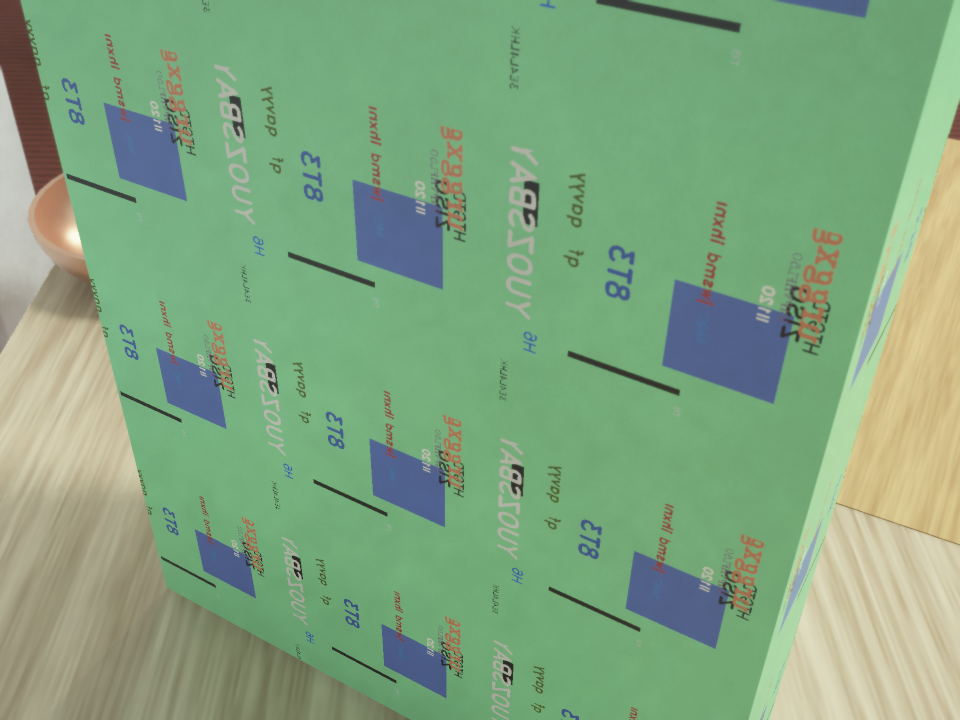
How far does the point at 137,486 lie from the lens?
0.432 metres

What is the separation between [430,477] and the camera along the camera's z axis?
0.274 metres

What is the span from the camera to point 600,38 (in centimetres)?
18.4

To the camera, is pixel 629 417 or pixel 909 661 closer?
pixel 629 417

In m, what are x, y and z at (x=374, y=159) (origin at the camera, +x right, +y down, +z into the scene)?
(-0.022, -0.043, 0.226)

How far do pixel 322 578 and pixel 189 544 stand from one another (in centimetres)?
6.1

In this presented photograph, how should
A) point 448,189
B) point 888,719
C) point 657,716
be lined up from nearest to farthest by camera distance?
point 448,189 < point 657,716 < point 888,719

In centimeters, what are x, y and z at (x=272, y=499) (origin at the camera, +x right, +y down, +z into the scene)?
(-6.2, 4.2, 32.0)

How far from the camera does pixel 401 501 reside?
11.26 inches

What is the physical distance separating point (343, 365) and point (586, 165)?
0.096 m

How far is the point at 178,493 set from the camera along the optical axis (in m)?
0.348

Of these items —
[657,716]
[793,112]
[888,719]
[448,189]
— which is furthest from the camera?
[888,719]

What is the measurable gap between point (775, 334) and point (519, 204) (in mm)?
56

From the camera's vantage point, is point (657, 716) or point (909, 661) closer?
point (657, 716)

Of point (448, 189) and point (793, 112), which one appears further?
point (448, 189)

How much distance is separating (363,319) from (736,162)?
10.5 centimetres

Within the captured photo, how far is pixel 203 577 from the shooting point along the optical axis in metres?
0.370

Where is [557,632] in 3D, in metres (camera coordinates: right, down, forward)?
(0.021, 0.072, 0.281)

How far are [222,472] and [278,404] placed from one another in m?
0.047

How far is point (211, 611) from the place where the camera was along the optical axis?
38.1cm

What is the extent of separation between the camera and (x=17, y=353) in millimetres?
501

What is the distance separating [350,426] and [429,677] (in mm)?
95

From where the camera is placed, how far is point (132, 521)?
417mm
